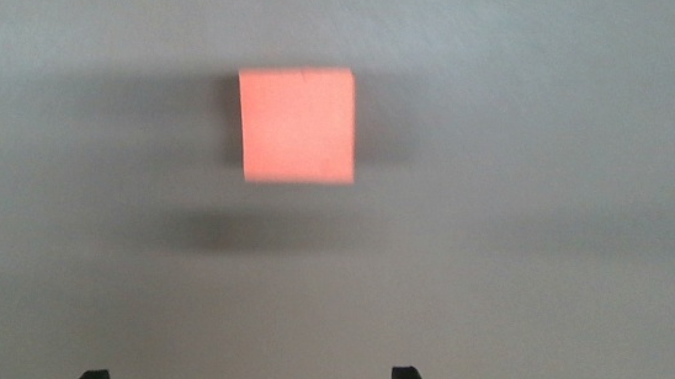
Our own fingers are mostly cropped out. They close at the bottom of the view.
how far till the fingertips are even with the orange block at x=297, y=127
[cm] The orange block at x=297, y=127 is 12.2cm ahead.
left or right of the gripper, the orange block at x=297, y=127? Looks like right.
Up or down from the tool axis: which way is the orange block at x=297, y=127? Go up.
